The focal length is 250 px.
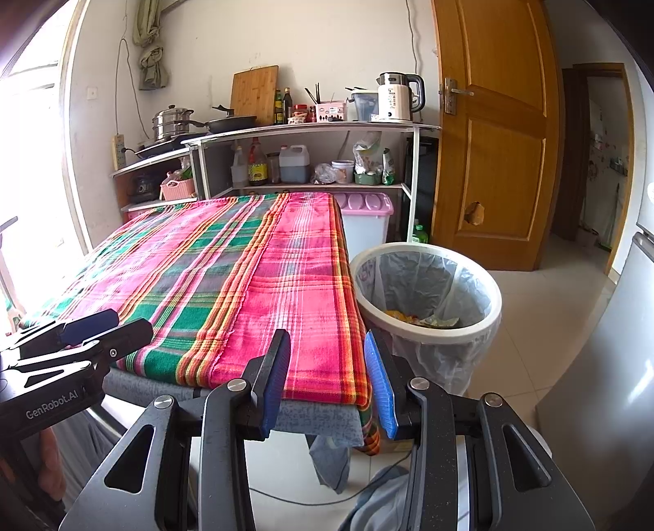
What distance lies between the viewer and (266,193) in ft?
4.785

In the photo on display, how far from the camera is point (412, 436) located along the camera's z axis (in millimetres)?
63

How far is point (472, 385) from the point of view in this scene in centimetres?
66.9

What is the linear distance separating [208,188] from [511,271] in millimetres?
1777

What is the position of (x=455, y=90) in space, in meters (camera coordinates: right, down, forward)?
(0.571, -0.811, 0.775)

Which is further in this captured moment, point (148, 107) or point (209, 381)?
point (148, 107)

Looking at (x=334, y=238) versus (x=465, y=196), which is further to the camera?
(x=465, y=196)

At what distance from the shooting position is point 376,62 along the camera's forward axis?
1.050 m

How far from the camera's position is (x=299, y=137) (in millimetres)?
1316

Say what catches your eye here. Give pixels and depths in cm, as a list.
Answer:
- cutting board (254, 96): 117.2 cm
- wooden door (495, 135): 85.9 cm
- steamer pot (172, 123): 104.8 cm
- kettle (399, 98): 80.4 cm

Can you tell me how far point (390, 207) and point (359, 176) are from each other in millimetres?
278

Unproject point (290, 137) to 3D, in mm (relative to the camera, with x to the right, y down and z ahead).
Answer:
(-206, -806, 1310)

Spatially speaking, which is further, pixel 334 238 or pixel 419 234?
pixel 419 234

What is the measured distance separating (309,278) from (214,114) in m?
1.625

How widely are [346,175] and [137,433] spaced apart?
1381mm

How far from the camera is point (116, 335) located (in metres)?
0.110

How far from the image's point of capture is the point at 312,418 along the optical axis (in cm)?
15.4

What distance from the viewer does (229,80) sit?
1175mm
